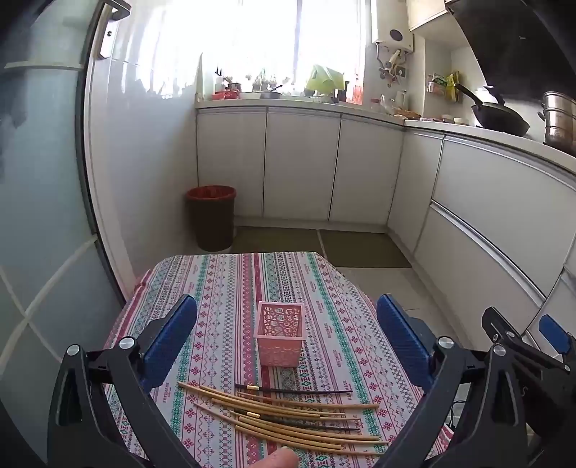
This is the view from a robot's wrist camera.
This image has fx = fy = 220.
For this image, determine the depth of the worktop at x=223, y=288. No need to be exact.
53 cm from the camera.
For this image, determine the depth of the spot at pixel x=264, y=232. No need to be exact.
135 cm from the camera.
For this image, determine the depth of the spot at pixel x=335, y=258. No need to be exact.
117 cm from the camera.
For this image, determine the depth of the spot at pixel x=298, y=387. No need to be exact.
32 cm from the camera.
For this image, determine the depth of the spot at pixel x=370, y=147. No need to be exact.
115 cm from the camera.
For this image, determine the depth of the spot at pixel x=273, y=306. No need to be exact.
37 cm from the camera.
